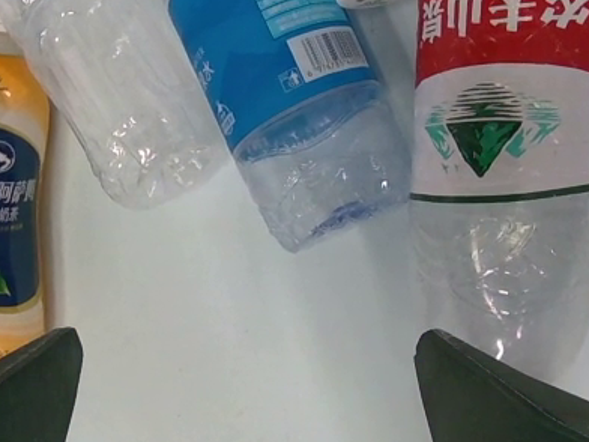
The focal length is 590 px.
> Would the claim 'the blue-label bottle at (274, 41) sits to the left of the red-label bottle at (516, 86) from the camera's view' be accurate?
yes
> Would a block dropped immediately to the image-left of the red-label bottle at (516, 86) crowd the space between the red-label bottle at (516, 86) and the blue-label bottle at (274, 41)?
yes
